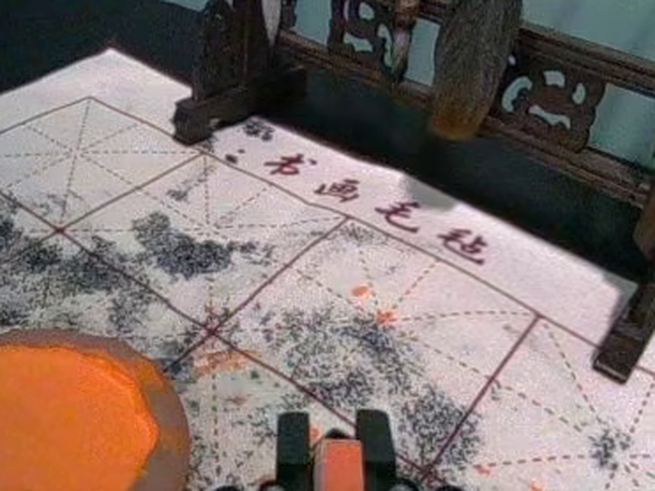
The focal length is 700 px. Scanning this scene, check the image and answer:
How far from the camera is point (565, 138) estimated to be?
30.2 centimetres

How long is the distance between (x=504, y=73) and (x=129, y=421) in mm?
210

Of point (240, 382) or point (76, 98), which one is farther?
point (76, 98)

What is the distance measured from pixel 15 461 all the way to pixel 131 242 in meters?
0.130

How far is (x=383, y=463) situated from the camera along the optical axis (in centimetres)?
14.7

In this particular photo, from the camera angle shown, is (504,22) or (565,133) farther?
(565,133)

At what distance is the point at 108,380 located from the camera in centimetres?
23.8

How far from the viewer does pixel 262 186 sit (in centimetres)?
36.6

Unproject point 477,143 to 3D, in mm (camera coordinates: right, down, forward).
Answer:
(88, -60, 411)

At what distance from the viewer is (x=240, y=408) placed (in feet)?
0.837

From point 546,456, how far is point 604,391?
45 mm

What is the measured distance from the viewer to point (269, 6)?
35.8cm

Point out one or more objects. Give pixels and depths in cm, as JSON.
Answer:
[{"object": "orange-ended block", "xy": [339, 481], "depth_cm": 14.3}]

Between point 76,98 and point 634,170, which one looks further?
point 76,98

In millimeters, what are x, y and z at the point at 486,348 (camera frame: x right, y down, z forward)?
(64, 41, 285)

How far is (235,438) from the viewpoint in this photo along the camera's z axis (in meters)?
0.245

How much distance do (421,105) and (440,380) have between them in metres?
0.136

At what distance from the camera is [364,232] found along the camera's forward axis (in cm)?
33.8
